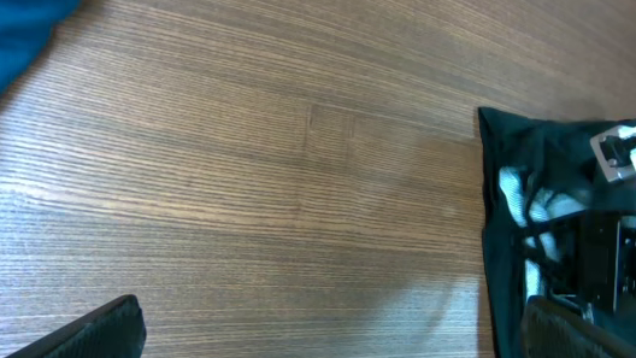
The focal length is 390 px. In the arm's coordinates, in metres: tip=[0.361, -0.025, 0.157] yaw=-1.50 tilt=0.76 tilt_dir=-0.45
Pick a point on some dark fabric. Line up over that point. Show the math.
Dark fabric: at (540, 146)
Where the gripper would land: (218, 272)
Gap right in the image ≈ 0.305 m
Gap up in the image ≈ 0.120 m
Image right, in the arm's axes = (cos(yaw), sin(yaw)) = (cos(-1.50), sin(-1.50)) = (0.071, -0.997)
Image up, in the arm's axes = (-sin(yaw), cos(yaw)) = (0.997, 0.071)
Move = gap right × image right + gap up × image up = 0.305 × (0.071, -0.997) + 0.120 × (0.997, 0.071) = (0.141, -0.296) m
Target = tip + move = (0.361, -0.025) + (0.141, -0.296) = (0.502, -0.321) m
Distance to move = √(0.141² + (-0.296)²) = 0.328 m
Lined up before moving (within 0.02 m)? 0.328 ≥ 0.02, so no
